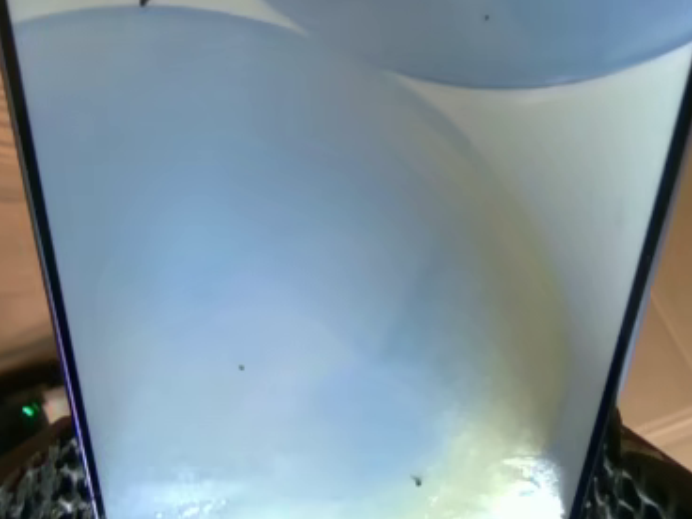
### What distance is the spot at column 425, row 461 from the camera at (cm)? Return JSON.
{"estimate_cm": 8.8}

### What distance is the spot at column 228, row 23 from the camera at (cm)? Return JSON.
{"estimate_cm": 6.3}

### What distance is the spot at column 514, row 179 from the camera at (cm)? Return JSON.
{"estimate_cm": 7.0}

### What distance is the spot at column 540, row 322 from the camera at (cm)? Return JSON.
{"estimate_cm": 7.8}

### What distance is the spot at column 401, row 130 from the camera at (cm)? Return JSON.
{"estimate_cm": 6.8}

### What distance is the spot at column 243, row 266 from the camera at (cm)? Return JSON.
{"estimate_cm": 7.5}

